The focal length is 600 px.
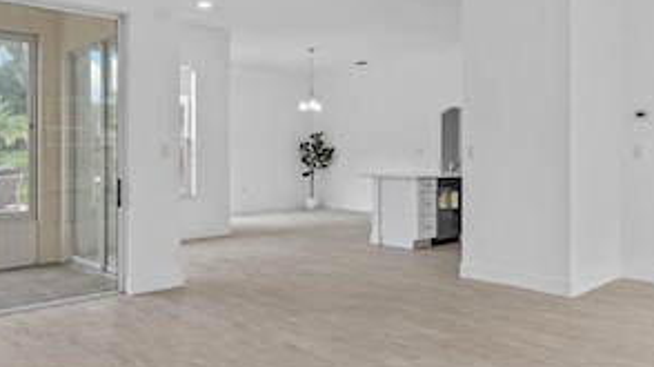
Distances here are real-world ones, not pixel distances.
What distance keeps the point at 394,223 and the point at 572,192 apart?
124 inches

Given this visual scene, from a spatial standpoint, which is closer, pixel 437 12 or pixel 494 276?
pixel 494 276

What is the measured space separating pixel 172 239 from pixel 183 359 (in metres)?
1.91

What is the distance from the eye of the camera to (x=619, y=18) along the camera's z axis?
5419mm

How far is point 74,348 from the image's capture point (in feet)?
12.5

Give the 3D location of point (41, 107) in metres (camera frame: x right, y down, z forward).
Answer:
(-2.44, -0.66, 5.32)

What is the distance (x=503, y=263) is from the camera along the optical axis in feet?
17.4

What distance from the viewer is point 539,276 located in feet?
16.5

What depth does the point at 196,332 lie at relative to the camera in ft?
13.4

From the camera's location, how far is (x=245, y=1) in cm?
710

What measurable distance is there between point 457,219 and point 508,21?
3528mm

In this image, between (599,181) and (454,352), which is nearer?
(454,352)

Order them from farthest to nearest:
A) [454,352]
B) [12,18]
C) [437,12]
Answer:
[437,12] → [12,18] → [454,352]

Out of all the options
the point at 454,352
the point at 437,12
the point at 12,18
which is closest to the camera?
the point at 454,352

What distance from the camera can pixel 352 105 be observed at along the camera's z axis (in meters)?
12.3

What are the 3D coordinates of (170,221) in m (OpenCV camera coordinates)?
(-1.33, 0.32, 5.31)

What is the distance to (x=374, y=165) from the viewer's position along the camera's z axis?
12.0 meters

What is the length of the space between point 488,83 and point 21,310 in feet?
13.9

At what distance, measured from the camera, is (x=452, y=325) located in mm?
4101

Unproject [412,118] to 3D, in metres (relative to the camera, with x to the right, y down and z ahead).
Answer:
(1.66, -1.23, 11.22)

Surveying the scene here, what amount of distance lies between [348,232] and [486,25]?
441 centimetres

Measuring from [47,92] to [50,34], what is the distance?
518 mm

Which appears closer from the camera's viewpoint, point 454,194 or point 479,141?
point 479,141
